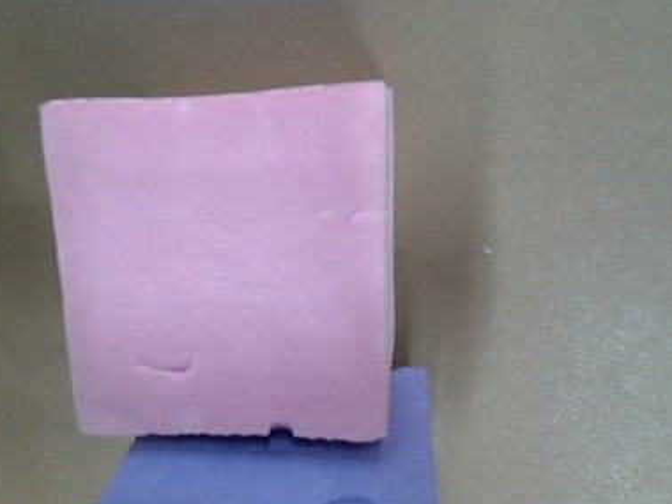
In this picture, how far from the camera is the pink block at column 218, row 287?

Estimated at 4.8 inches.

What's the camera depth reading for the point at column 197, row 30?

6.8 inches, roughly.

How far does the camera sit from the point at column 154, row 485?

Close to 4.8 inches.

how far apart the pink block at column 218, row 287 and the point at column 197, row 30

Close to 3.2 inches.

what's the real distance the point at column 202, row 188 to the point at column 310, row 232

It comes to 0.8 inches.

